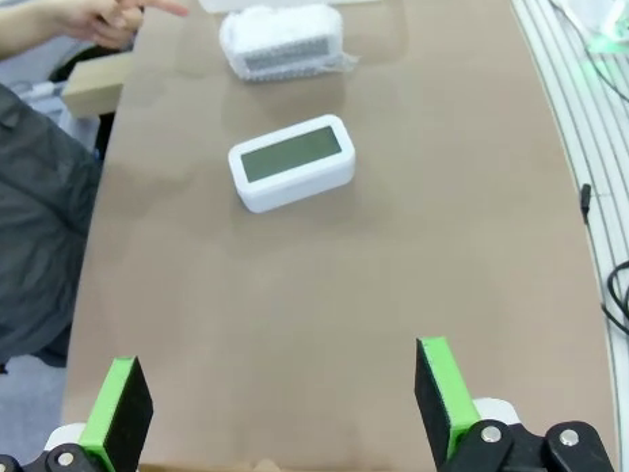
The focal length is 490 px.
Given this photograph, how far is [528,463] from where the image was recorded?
0.090 meters

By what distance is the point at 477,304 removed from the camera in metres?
0.495

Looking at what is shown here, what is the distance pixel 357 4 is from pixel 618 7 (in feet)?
1.675

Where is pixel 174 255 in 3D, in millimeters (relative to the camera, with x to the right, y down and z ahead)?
(-161, 23, 550)

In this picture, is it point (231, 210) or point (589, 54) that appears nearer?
point (231, 210)

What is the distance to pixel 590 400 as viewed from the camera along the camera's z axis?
43.9 cm

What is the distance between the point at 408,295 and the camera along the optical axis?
1.665 ft

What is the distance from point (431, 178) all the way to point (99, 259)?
1.337 feet

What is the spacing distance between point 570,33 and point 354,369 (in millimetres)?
772

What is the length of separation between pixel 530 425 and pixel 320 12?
0.536 metres

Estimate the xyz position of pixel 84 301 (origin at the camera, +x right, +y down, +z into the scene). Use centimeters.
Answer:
(-27.0, 8.0, 53.5)

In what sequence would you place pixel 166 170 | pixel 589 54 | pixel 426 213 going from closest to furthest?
1. pixel 426 213
2. pixel 166 170
3. pixel 589 54

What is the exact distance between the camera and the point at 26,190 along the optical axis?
559mm

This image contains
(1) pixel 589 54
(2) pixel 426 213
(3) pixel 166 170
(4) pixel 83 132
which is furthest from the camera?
(4) pixel 83 132

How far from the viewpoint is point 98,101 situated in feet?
5.422

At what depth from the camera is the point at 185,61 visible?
680 mm

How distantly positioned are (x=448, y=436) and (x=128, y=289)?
19.58 inches

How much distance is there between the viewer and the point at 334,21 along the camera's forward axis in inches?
22.90

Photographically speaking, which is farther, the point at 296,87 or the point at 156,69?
the point at 156,69

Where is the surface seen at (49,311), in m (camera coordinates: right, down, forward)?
(-0.360, 0.106, 0.601)

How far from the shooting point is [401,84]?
62.1 cm

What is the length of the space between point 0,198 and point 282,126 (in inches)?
14.40
